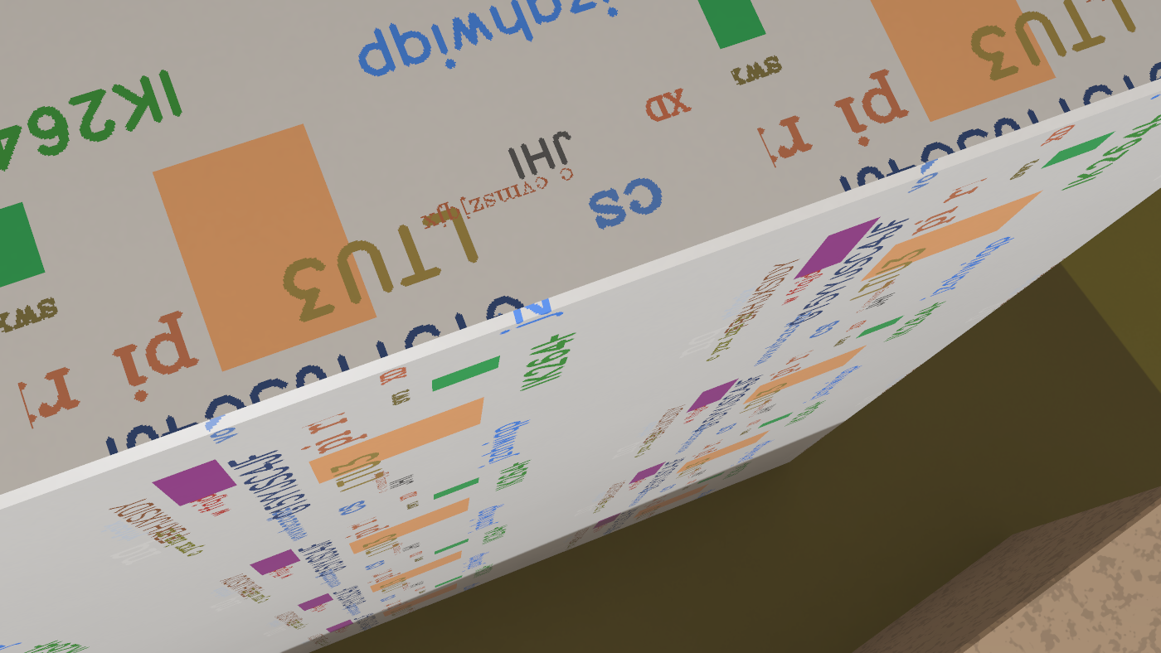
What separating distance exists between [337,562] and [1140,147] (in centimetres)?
11.5

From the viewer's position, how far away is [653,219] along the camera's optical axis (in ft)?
0.353

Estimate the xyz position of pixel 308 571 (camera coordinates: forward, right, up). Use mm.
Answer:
(188, -37, -33)

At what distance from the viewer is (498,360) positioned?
115 mm

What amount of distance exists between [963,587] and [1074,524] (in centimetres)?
3.0

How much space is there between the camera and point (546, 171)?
0.354 feet

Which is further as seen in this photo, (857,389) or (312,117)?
(857,389)

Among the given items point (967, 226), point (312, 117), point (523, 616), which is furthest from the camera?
point (523, 616)

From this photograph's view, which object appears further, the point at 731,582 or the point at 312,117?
the point at 731,582

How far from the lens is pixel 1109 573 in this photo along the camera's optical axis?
0.251 meters

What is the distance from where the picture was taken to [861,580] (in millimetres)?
331

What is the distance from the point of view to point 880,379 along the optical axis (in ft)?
0.795

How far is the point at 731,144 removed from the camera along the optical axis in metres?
0.110

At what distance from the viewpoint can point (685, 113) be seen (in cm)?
11.0

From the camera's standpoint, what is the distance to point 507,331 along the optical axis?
0.349ft

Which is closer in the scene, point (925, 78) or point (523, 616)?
point (925, 78)

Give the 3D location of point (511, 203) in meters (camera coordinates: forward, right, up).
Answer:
(0.107, -0.005, 0.009)

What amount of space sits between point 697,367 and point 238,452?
6.1cm

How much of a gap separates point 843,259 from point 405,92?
0.046 metres

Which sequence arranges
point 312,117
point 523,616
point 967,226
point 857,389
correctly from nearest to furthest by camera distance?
point 312,117, point 967,226, point 857,389, point 523,616

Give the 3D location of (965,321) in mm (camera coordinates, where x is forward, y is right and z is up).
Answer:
(211, 58, 1)

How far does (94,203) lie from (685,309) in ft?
0.165

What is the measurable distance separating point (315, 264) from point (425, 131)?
0.014 metres
